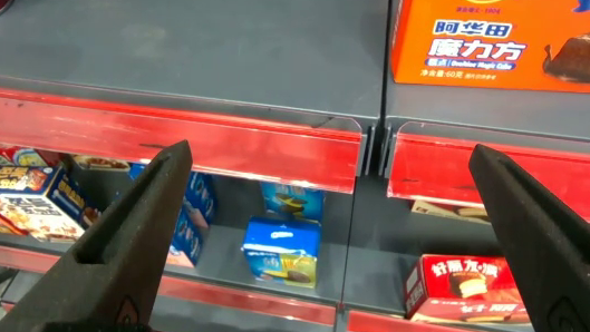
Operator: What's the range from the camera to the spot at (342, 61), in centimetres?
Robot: It's roughly 24.3 centimetres from the lens.
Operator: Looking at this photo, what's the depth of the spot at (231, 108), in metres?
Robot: It's about 0.226 metres away.
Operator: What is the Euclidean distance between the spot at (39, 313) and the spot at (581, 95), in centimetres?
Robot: Best guess: 27.6 centimetres.
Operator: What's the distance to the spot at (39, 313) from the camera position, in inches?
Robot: Looks like 2.6 inches.
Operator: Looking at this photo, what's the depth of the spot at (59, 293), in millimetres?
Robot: That's 69 millimetres.
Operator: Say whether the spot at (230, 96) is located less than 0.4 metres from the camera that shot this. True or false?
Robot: true
